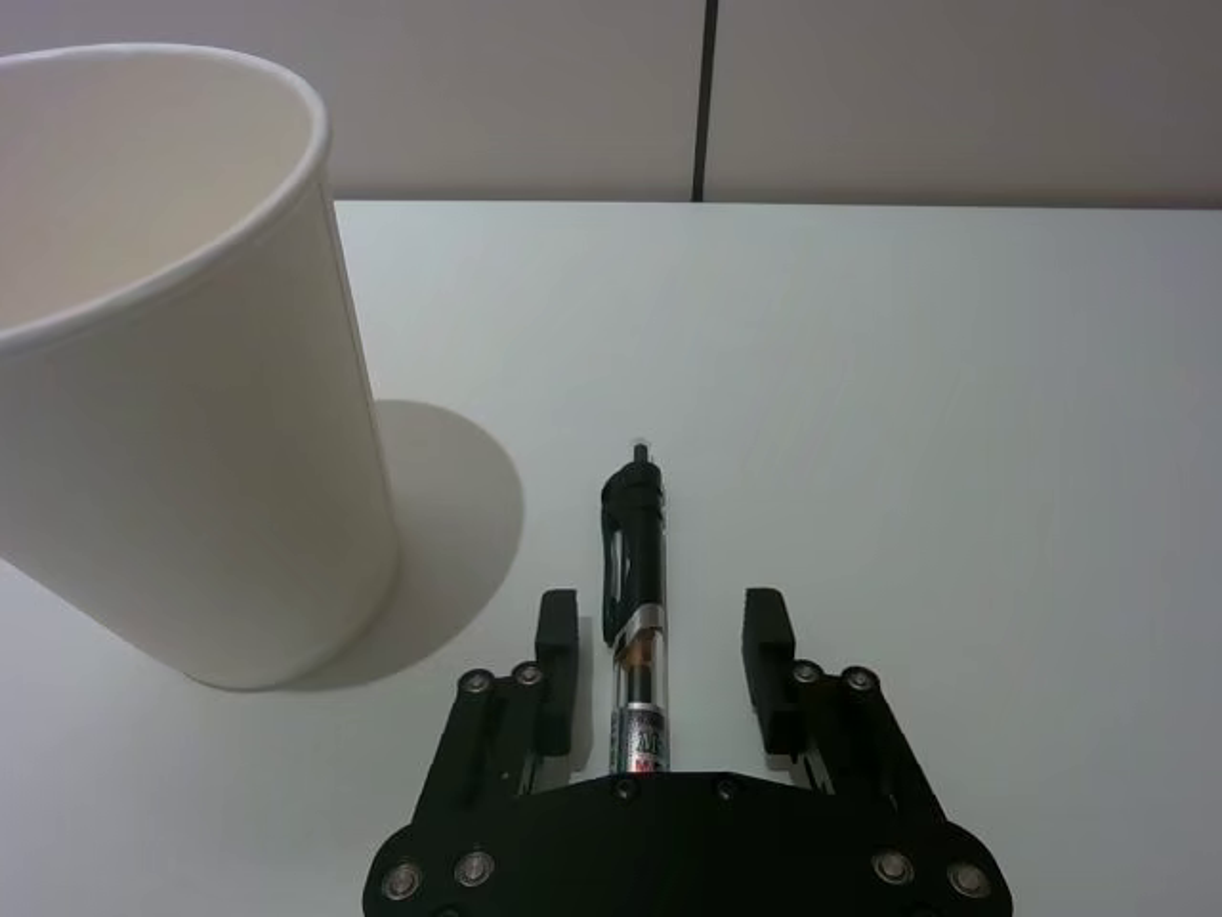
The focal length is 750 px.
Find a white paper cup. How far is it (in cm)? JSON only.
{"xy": [174, 365], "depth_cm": 9.8}
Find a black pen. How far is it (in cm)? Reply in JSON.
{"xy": [634, 545], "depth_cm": 18.6}
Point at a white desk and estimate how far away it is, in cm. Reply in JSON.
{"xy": [955, 383], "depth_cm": 23.9}
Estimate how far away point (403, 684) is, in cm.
17.5
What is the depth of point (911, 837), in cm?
10.5
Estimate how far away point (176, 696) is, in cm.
17.4
